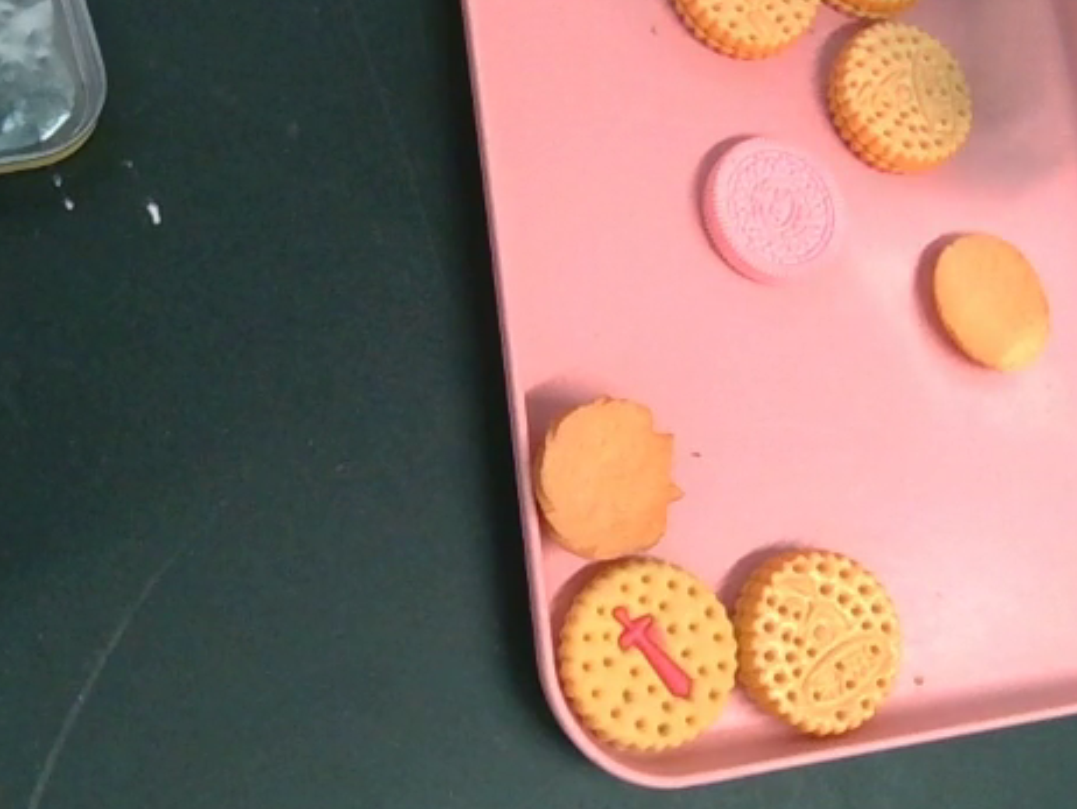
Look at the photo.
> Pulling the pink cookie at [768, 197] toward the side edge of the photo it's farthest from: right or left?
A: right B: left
B: left
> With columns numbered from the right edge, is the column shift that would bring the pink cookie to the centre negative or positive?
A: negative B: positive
B: positive
